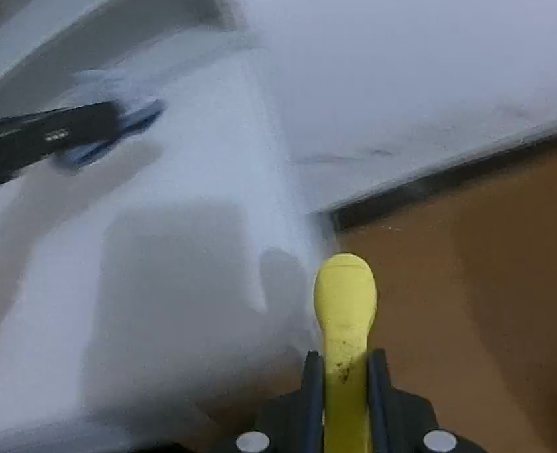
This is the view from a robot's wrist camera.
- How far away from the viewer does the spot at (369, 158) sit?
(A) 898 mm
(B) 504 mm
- A
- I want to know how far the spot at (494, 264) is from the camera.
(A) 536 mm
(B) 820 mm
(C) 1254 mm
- B
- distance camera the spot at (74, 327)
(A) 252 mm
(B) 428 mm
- A
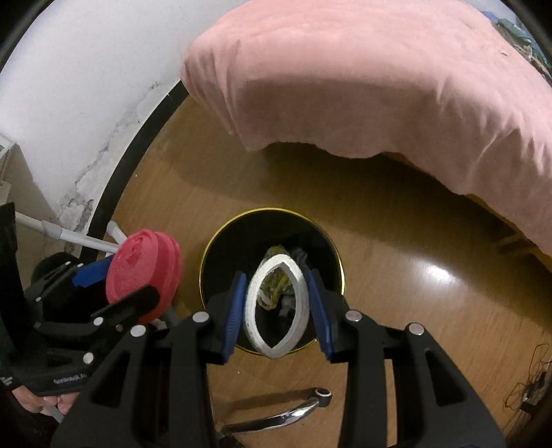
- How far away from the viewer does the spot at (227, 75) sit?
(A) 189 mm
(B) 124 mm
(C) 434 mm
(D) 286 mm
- D
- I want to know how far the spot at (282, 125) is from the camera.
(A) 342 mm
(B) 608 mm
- A
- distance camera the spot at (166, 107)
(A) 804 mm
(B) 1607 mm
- A
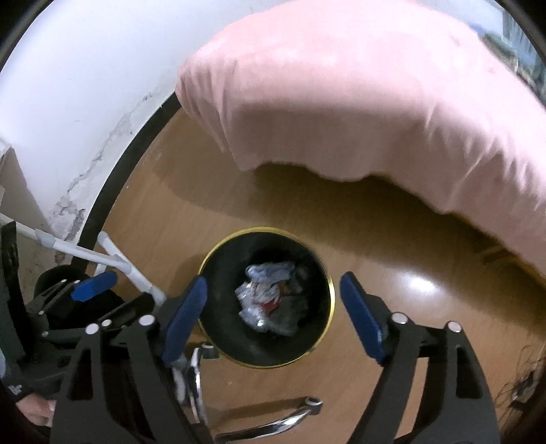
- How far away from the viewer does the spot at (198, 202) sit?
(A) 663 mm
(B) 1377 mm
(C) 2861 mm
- A
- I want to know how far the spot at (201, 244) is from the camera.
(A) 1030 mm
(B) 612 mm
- B
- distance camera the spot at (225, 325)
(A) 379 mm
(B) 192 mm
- A
